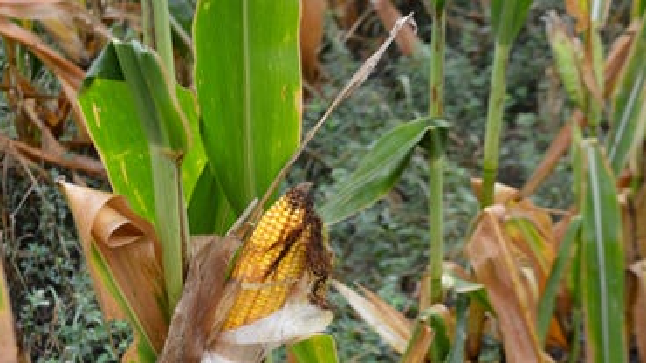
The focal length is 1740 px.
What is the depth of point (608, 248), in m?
1.52
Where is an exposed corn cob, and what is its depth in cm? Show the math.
Pixel: (278, 257)
Opposite edges: (236, 327), (309, 187)
Apparent span = √((309 − 236)² + (327 − 187)²) = 158 px
Real span ≈ 10.2 cm
Distance = focal length × real span / apparent span = 1740 × 10.2 / 158 = 112.3 cm
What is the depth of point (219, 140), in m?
1.13
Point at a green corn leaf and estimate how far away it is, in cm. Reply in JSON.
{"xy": [603, 294], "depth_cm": 151.5}
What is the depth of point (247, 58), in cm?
112.8
